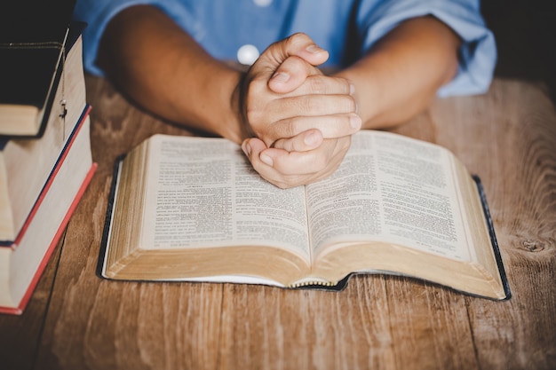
The camera sees the open book at pixel (x=298, y=223) at a depth of 64.0 centimetres.
The distance from the spot at (x=99, y=238) to the open book at pixel (x=298, y=223) is 15.5 centimetres.
Along the camera's viewing axis, the spot at (x=99, y=238) is 65.1 centimetres out.
Looking through the camera, the spot at (x=324, y=267) is about 61.3 centimetres away.
Looking through the camera, the spot at (x=183, y=201) is about 65.3 centimetres away.
The direct distance between the spot at (x=324, y=267) and the spot at (x=183, y=201) works out to 12.4 centimetres.
The spot at (x=409, y=289) sits 63.1 centimetres from the camera.
